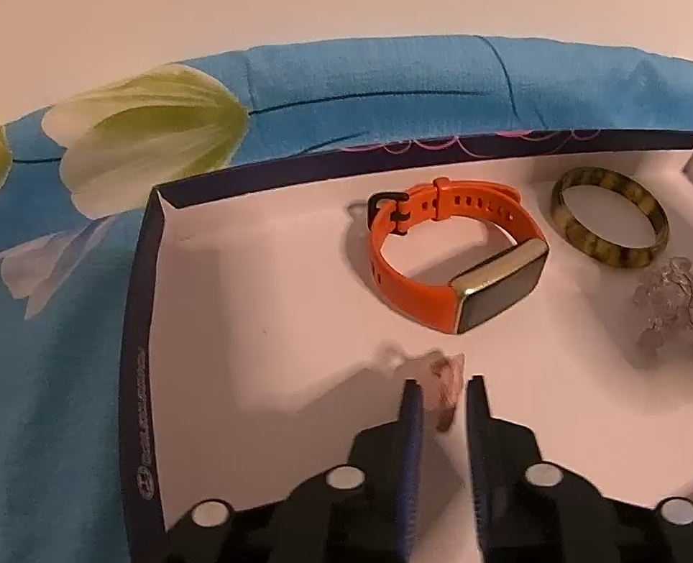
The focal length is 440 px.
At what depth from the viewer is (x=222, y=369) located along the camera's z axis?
14.6 cm

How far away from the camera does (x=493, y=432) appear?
0.290ft

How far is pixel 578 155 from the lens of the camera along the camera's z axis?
7.50 inches

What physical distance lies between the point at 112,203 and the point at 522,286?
22.9 cm

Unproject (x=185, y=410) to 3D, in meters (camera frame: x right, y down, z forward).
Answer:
(-0.054, 0.041, 0.133)

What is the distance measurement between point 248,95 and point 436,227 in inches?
4.89

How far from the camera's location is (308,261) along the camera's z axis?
0.568ft

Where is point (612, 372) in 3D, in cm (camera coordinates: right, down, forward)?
(9.5, 3.4, 13.7)

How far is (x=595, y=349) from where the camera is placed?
143 mm

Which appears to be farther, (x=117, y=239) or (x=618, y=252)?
(x=117, y=239)

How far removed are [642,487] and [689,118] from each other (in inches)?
11.52

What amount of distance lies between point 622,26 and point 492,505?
1.006ft

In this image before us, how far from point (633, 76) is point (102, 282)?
334 mm

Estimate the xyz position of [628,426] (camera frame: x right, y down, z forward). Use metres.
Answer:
(0.094, 0.051, 0.123)

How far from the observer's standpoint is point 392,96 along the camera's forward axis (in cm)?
22.6

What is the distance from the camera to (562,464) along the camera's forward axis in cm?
11.9

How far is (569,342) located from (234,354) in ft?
0.39

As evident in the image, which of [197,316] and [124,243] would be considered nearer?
[197,316]

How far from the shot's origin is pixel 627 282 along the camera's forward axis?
160 mm

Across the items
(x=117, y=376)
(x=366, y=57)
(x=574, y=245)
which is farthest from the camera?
(x=366, y=57)

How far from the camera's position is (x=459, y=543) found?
108mm

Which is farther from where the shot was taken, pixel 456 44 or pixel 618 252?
pixel 456 44

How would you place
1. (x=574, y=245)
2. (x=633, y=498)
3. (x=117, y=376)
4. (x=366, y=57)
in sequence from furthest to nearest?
(x=366, y=57) → (x=574, y=245) → (x=117, y=376) → (x=633, y=498)
